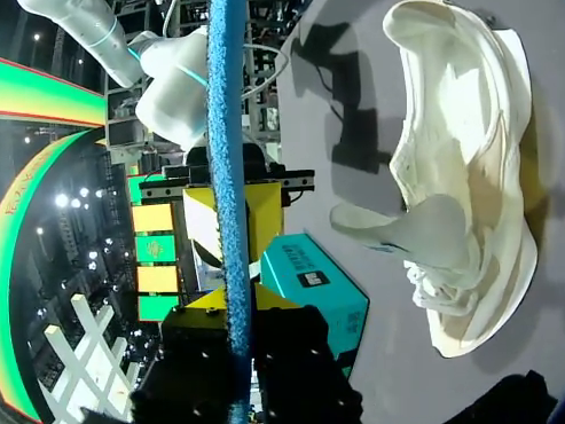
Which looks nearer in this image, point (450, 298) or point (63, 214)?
point (450, 298)

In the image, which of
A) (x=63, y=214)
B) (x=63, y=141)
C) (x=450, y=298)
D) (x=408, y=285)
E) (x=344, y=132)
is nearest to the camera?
(x=450, y=298)

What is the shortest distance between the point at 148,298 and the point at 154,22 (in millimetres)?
7338

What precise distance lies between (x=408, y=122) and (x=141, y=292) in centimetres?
819.2

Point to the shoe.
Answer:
(470,186)

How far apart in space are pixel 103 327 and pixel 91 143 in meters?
4.811

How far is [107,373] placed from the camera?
4.120 meters

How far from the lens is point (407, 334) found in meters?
0.281

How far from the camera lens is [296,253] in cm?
58.5

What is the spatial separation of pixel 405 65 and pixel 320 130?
396 millimetres

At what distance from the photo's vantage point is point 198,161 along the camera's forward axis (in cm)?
17.7

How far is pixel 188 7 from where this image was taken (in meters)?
1.794

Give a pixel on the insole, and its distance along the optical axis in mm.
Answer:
(230, 94), 53 mm

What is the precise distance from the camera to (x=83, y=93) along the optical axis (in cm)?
355.6

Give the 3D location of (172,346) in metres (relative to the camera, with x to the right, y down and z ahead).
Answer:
(-0.034, 0.044, 0.063)

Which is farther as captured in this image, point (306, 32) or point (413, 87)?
point (306, 32)

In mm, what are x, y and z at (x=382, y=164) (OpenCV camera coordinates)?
(148, -67, 332)

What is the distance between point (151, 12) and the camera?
1.551 m

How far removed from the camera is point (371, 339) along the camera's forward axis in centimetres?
37.3
